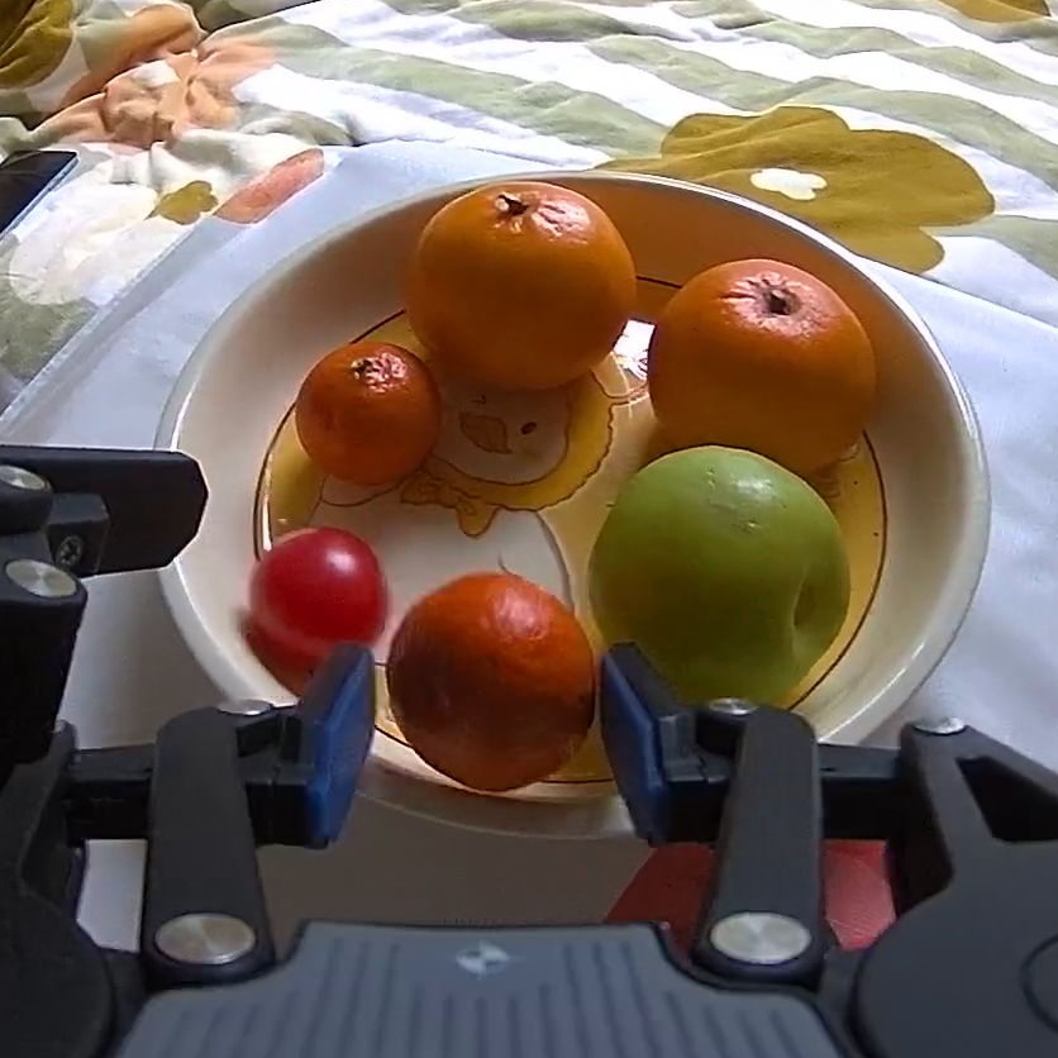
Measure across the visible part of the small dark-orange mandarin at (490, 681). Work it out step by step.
Actual span: about 3.2 cm
Endpoints: (438, 772), (544, 590)
Span in the image = sqrt((544 - 438)^2 + (772 - 590)^2) = 211 px
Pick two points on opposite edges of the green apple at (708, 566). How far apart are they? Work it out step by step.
Actual span: about 5.2 cm
Endpoints: (614, 504), (830, 646)
Span in the image = sqrt((830 - 614)^2 + (646 - 504)^2) = 258 px
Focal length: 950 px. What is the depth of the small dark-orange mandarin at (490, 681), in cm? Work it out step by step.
Distance = focal length * actual span / span in the image = 950 * 3.2 / 211 = 14.4 cm
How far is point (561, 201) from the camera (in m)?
0.24
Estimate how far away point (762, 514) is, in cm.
17.2
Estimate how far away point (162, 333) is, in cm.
29.4
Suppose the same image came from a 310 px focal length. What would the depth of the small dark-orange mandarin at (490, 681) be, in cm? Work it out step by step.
Distance = focal length * actual span / span in the image = 310 * 3.2 / 211 = 4.7 cm
